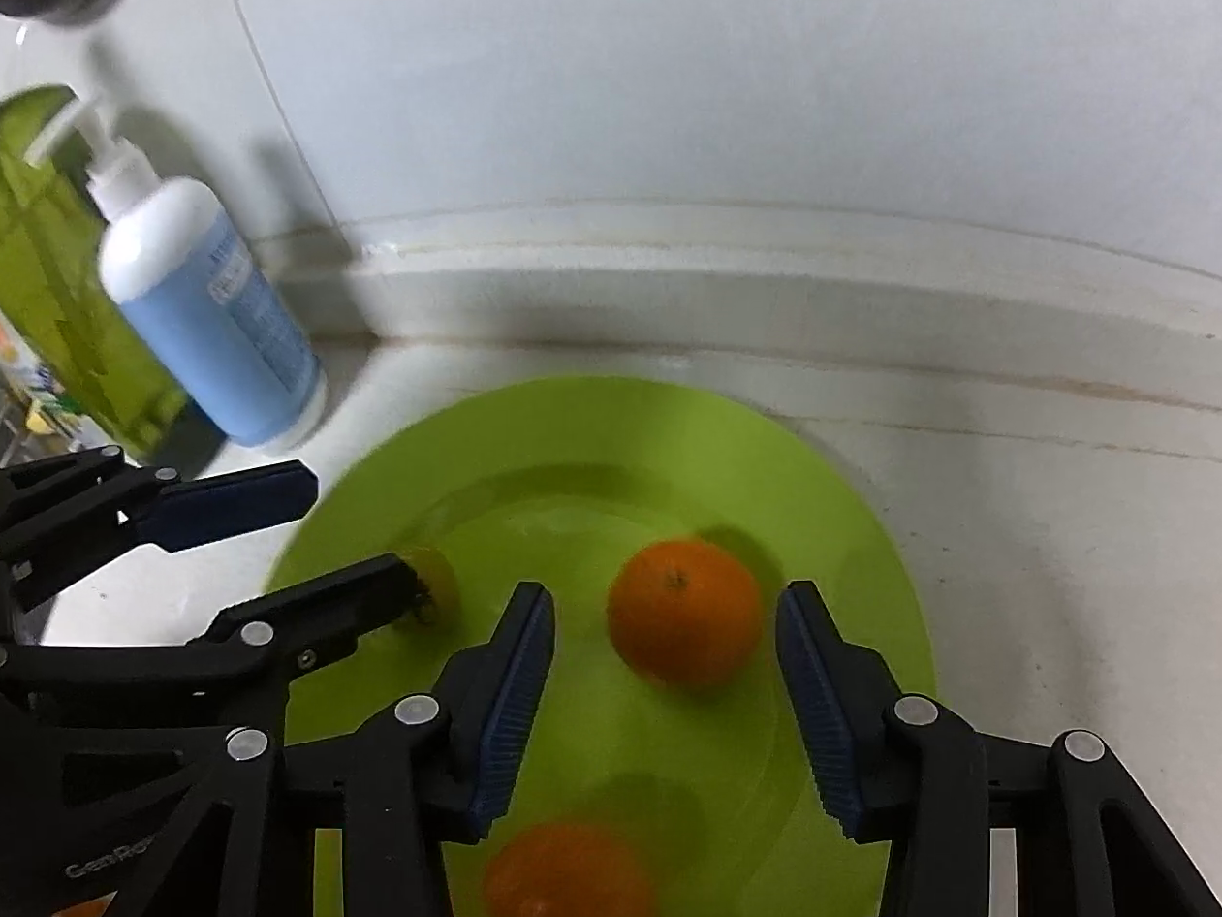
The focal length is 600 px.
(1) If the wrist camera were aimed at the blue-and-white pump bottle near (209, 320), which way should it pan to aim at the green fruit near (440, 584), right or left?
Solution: right
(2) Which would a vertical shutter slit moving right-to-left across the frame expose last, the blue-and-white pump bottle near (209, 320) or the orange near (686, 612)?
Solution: the blue-and-white pump bottle
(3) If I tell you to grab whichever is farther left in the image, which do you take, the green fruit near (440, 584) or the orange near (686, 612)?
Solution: the green fruit
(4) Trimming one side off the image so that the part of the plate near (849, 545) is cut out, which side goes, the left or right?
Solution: right
